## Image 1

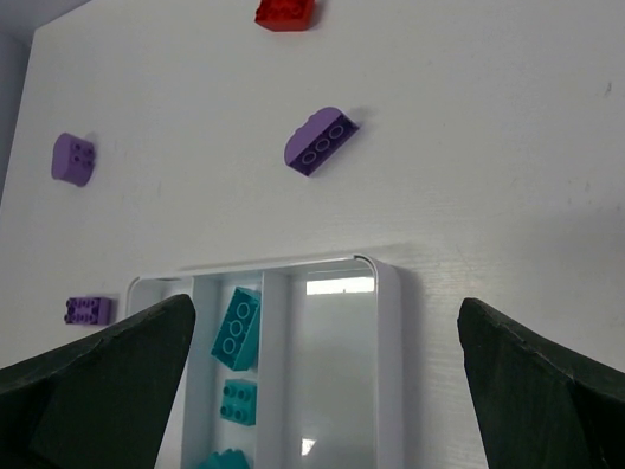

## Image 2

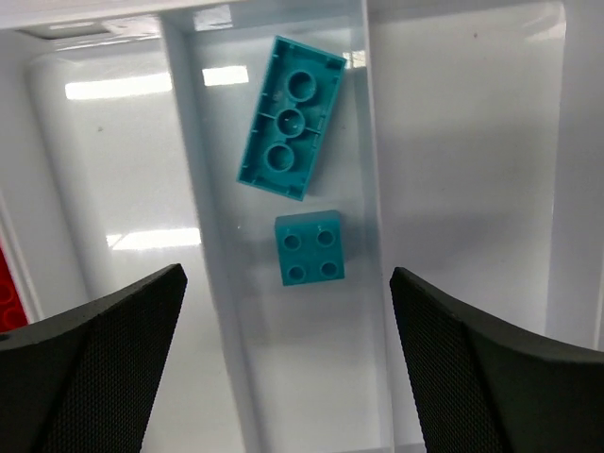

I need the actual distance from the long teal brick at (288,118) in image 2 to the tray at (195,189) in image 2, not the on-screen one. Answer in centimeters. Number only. 5.3
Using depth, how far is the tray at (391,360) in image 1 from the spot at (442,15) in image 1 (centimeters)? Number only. 27.8
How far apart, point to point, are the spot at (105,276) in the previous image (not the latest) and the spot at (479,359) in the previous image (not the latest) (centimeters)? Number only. 51.8
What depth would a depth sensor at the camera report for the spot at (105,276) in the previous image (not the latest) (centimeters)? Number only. 55.5
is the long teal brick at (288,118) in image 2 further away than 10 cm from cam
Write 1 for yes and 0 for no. 1
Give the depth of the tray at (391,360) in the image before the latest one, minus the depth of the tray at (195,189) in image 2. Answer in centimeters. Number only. 14.7
